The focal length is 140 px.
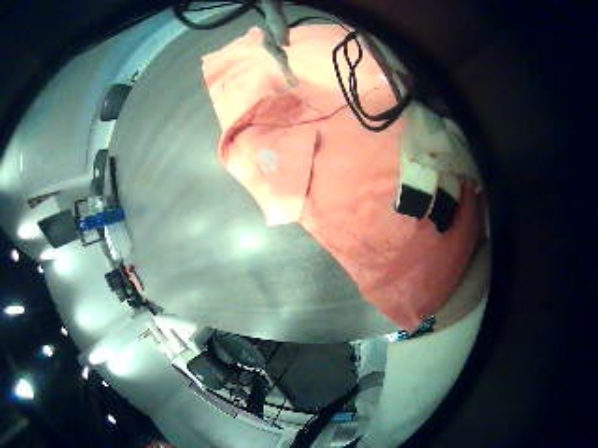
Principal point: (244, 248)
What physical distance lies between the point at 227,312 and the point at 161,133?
1.735 ft

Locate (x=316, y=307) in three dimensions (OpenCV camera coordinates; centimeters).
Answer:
(13.3, 10.7, 22.4)

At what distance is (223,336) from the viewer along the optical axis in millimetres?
1120

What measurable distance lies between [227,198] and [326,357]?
1900 millimetres

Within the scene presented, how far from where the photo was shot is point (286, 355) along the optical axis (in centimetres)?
147.0

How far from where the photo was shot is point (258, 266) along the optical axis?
25.7cm

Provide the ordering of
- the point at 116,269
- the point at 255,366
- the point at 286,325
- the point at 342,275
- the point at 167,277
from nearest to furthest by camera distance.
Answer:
the point at 342,275 → the point at 286,325 → the point at 167,277 → the point at 255,366 → the point at 116,269

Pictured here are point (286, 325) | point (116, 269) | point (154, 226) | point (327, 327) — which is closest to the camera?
point (327, 327)

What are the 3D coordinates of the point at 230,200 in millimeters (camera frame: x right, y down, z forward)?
(-22, -85, 241)

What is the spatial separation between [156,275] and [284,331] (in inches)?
21.93

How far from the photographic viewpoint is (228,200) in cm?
24.3

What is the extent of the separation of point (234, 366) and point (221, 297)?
53.38 inches

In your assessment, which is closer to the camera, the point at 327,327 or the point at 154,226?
the point at 327,327

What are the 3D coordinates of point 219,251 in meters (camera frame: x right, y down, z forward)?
(-0.051, 0.006, 0.296)

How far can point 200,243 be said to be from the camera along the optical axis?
0.32 meters

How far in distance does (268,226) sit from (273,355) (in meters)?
1.47

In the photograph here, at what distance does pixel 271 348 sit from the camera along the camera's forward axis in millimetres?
1517

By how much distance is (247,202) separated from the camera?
226 mm

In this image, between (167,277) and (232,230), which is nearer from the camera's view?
(232,230)

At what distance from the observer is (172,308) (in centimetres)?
58.7

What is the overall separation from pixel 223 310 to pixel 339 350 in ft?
5.11

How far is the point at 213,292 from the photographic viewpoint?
35.9cm

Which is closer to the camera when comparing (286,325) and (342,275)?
(342,275)
